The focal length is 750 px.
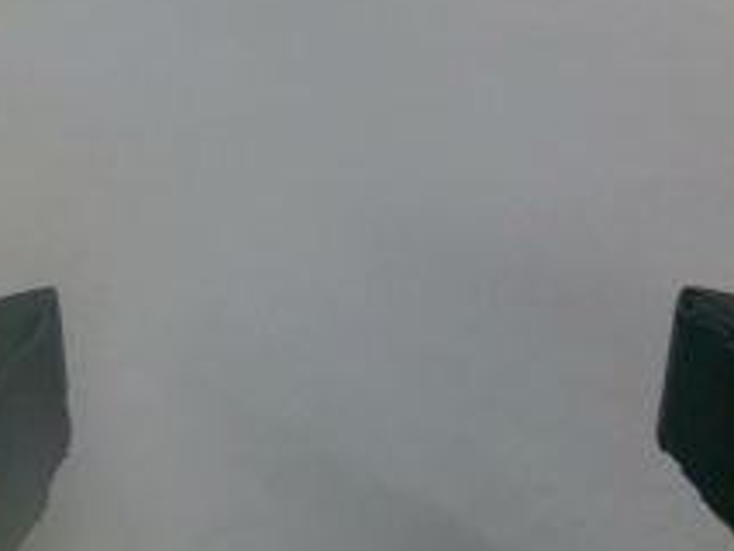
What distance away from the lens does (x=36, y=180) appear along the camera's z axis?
22.0 centimetres

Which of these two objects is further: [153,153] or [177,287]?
[153,153]

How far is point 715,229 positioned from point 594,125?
0.05 m

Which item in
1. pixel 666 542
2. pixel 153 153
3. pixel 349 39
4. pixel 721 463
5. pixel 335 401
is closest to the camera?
pixel 721 463

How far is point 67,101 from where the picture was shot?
246 millimetres

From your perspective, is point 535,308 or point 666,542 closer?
point 666,542

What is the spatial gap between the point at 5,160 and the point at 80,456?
0.12 meters

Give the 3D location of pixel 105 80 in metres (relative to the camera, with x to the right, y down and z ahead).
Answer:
(-0.091, -0.068, 0.252)

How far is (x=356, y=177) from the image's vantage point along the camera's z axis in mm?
213

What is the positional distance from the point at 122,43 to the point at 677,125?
188 millimetres

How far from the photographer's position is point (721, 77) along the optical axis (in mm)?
232

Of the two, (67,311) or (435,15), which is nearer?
(67,311)

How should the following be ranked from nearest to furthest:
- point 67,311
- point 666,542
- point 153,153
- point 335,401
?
point 666,542 → point 335,401 → point 67,311 → point 153,153

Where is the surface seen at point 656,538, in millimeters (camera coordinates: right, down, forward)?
(53, 49, 143)

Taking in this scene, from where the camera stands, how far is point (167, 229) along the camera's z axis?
203 mm

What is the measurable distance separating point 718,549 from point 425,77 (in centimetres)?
15.7

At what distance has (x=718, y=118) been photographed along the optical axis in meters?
0.22

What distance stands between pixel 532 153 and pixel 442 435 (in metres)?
0.09

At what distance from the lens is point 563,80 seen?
0.773ft

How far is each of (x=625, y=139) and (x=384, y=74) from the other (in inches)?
3.02

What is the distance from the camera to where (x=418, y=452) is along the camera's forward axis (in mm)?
157

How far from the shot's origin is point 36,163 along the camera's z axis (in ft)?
0.74

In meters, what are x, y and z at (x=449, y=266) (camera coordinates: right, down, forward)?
(0.020, -0.002, 0.189)
